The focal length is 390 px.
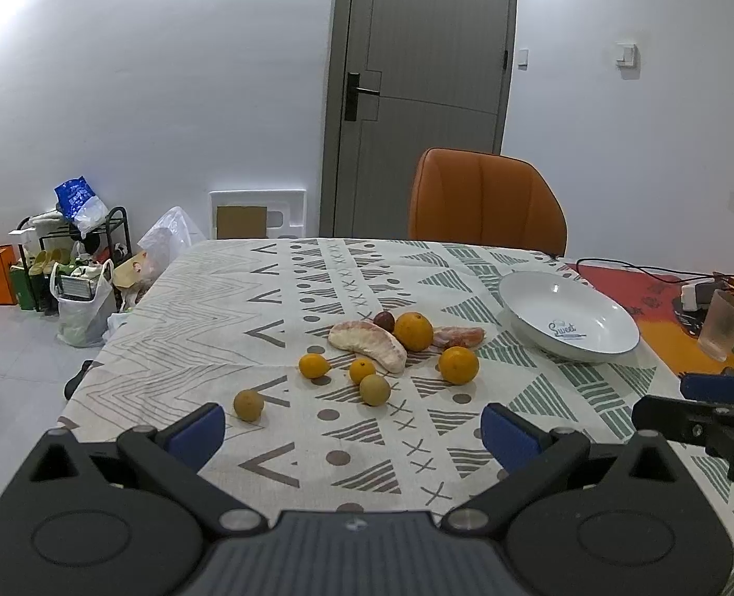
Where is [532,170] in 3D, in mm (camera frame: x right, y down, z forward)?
(471, -368, 998)

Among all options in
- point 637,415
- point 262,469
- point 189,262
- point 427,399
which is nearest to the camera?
point 637,415

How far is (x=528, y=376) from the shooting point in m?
0.385

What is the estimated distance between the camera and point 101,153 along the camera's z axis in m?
1.500

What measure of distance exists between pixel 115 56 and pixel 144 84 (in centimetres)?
24.7

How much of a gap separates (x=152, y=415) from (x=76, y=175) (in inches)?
76.07

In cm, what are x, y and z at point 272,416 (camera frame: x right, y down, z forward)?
(-7.9, 9.8, 30.8)

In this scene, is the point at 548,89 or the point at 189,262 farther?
the point at 548,89

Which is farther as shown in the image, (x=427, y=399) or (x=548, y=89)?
(x=548, y=89)

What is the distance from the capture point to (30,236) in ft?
4.583

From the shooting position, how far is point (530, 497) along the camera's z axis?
0.064 meters

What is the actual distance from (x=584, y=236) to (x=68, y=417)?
1.518 meters

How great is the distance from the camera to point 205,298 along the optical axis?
467 millimetres

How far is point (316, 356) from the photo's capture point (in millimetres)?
359

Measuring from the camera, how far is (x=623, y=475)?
0.063m

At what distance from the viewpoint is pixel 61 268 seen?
4.517ft

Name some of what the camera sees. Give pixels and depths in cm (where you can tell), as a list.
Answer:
- frosted cup [724,326]
- desk [202,300]: 46.2 cm
- grey door [424,85]: 164.9 cm
- rack [125,225]: 165.8 cm
- peeled pomelo segment [369,349]: 39.2 cm

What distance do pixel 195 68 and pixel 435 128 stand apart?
3.872 feet
